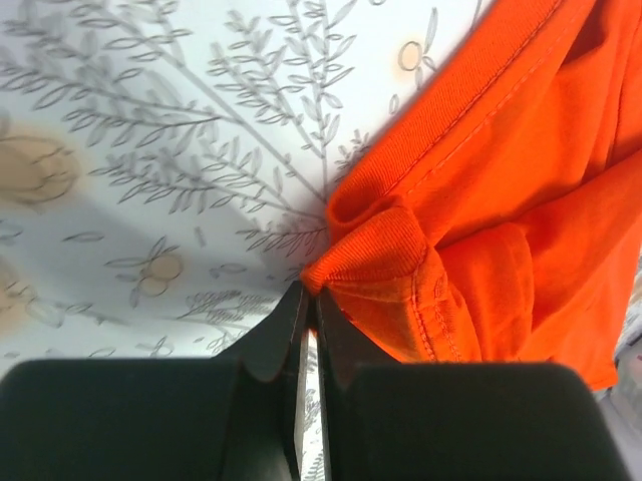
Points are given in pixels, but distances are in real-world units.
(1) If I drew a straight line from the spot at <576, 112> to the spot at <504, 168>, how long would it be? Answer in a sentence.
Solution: The straight-line distance between the spot at <576, 112> and the spot at <504, 168> is 3.7 cm.
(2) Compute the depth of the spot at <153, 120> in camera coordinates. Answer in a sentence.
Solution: In this image, the depth of the spot at <153, 120> is roughly 9.4 cm.
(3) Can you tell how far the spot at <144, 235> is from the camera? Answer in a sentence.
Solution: Along the camera's viewing axis, the spot at <144, 235> is 11.0 cm out.
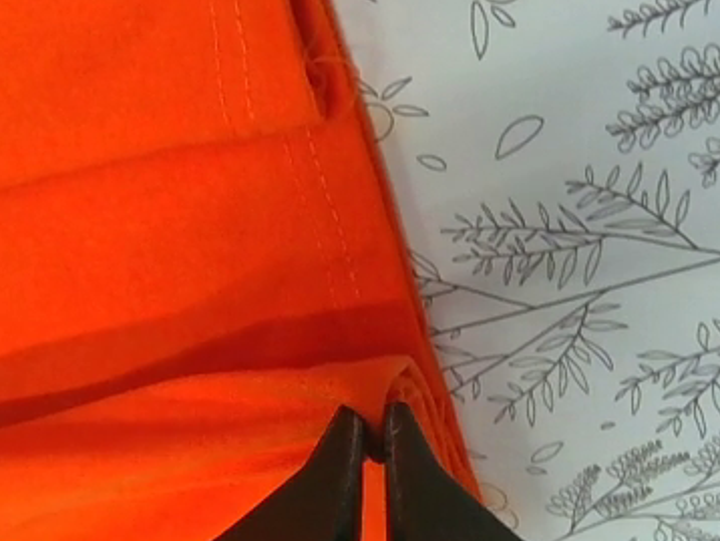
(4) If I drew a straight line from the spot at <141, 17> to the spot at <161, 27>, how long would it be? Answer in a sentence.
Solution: The straight-line distance between the spot at <141, 17> and the spot at <161, 27> is 0.5 cm.
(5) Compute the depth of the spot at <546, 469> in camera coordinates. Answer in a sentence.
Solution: In this image, the depth of the spot at <546, 469> is roughly 18.5 cm.
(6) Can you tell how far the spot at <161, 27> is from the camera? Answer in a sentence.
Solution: Along the camera's viewing axis, the spot at <161, 27> is 16.1 cm out.
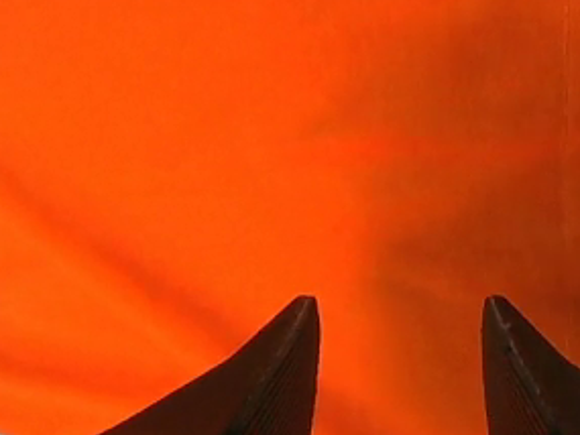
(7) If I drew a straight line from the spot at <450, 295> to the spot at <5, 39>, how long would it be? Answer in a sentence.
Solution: The straight-line distance between the spot at <450, 295> and the spot at <5, 39> is 12.6 cm.
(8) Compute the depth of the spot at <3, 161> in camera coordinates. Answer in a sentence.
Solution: In this image, the depth of the spot at <3, 161> is roughly 23.2 cm.
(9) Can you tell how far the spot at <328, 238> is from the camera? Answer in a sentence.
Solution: Along the camera's viewing axis, the spot at <328, 238> is 17.9 cm out.
